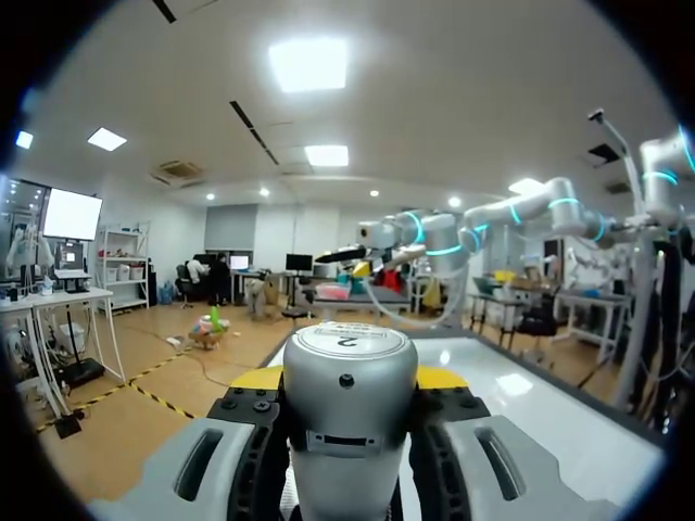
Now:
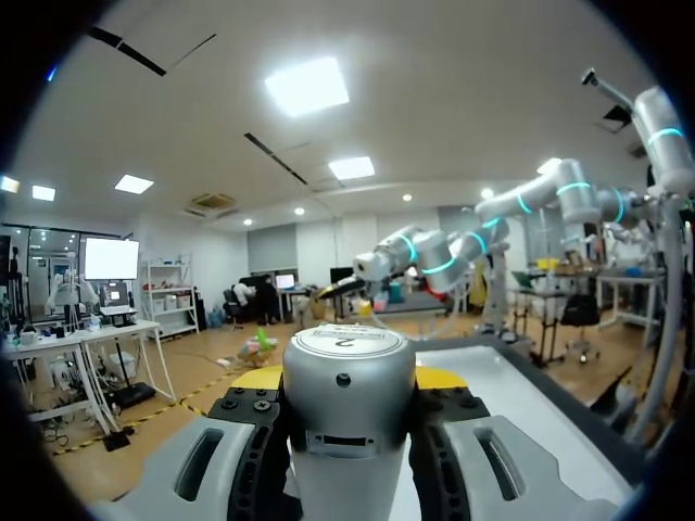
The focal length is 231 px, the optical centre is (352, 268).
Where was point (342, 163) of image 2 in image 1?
[319, 148]
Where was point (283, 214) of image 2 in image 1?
[248, 193]
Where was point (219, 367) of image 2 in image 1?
[169, 346]
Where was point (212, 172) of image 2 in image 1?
[187, 137]
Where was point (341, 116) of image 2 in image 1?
[332, 101]
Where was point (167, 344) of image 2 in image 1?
[117, 318]
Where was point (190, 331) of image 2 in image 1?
[140, 306]
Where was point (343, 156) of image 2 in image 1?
[322, 142]
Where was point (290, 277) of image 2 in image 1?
[245, 258]
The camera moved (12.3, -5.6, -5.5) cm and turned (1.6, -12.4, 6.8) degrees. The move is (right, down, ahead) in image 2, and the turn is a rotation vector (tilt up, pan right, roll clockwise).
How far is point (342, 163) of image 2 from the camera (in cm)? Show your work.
Same point in image 1: (319, 148)
Lens distortion: too large to triangulate
Depth by eye ≈ 308.1 cm
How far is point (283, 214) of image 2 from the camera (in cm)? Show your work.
Same point in image 1: (248, 193)
Lens distortion: too large to triangulate
Depth by eye ≈ 473.5 cm
